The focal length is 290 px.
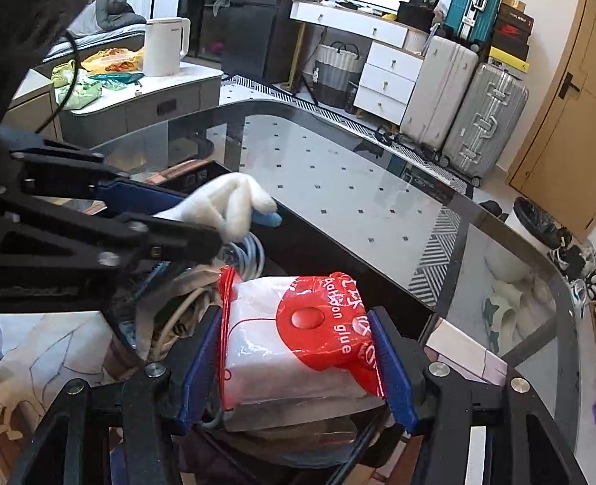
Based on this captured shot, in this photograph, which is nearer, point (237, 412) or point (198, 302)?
point (237, 412)

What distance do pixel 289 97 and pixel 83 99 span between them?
5.200 feet

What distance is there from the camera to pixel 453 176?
1.587 metres

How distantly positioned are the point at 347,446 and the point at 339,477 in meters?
0.014

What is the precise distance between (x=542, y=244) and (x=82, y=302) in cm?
120.0

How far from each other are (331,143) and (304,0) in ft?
6.158

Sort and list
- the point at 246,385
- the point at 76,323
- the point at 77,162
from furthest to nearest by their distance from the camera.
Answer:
the point at 76,323 → the point at 77,162 → the point at 246,385

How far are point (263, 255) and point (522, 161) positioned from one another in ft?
7.725

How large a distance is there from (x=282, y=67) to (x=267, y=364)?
2.399 m

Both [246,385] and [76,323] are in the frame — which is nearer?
[246,385]

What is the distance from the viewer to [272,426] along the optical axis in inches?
3.88

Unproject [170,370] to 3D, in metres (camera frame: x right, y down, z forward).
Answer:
(-0.037, 0.037, 0.074)

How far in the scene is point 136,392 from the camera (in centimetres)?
6.1

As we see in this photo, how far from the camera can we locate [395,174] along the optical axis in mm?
431

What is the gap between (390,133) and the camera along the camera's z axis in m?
1.686

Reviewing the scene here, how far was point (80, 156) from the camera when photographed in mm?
126

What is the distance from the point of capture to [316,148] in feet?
1.425

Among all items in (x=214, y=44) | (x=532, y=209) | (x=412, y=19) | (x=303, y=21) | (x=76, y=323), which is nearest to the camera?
(x=76, y=323)

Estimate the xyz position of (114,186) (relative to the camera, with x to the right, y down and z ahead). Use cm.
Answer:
(-9.2, -2.8, 12.4)

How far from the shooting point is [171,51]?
805mm

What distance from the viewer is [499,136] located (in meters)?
1.315

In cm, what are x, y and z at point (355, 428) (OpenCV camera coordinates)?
(2.3, 7.5, 9.9)

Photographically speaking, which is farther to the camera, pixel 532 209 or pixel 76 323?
pixel 532 209
